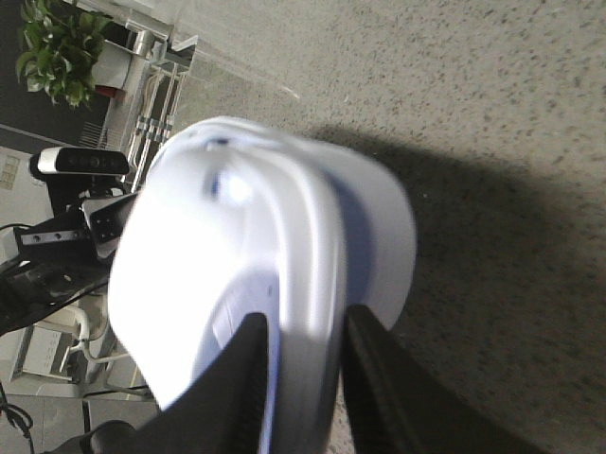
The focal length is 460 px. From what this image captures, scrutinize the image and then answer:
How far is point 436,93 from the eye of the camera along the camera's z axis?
0.257 m

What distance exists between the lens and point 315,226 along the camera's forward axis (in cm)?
11.8

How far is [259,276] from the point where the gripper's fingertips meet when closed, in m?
0.027

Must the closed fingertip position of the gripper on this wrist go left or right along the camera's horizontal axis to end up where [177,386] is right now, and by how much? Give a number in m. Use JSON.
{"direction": "left", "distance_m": 0.042}

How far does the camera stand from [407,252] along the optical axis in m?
0.188

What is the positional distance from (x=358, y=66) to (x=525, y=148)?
0.166m

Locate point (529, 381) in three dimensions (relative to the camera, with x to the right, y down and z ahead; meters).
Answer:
(0.083, 0.061, 0.174)

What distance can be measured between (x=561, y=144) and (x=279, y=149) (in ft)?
0.377

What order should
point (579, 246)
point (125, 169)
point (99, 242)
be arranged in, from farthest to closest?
point (125, 169) > point (99, 242) > point (579, 246)

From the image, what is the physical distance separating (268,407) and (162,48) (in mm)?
1085

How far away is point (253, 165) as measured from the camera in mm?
149

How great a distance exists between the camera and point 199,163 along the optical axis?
0.600 ft

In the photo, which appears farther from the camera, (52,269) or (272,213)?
(52,269)

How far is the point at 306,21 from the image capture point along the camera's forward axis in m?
0.437

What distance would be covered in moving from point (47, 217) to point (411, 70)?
34.2 cm

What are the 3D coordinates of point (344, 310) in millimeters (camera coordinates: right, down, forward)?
(9, 23, 112)

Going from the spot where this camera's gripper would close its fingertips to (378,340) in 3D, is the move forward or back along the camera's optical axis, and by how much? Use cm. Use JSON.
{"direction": "back", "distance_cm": 2.3}

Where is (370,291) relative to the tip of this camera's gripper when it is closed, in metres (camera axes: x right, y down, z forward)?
(0.023, -0.005, 0.052)

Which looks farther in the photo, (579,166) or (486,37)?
(486,37)

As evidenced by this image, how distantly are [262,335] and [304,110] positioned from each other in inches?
12.35

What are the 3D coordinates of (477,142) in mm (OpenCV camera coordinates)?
(82, -36, 224)

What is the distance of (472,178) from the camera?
0.221 m

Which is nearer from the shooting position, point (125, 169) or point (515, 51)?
point (515, 51)

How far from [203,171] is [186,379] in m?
0.076

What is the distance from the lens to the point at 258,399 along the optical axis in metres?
0.098

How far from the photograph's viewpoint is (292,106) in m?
0.416

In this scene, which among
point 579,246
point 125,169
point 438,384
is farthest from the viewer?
point 125,169
